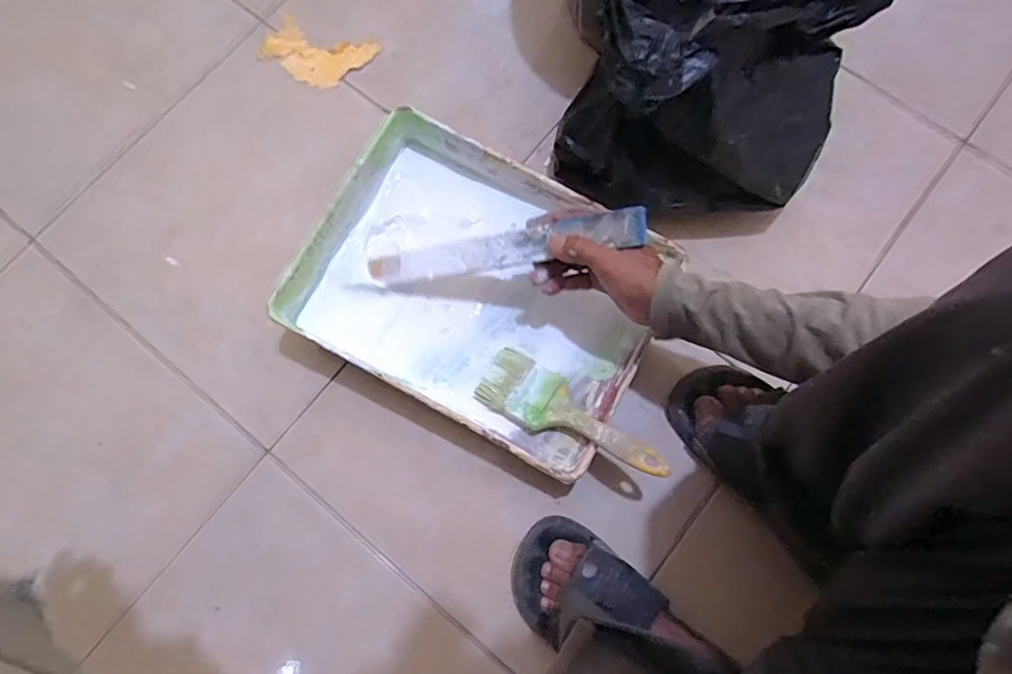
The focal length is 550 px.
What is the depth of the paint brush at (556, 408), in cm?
54.5
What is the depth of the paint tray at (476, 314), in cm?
59.9
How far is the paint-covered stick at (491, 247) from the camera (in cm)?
54.5
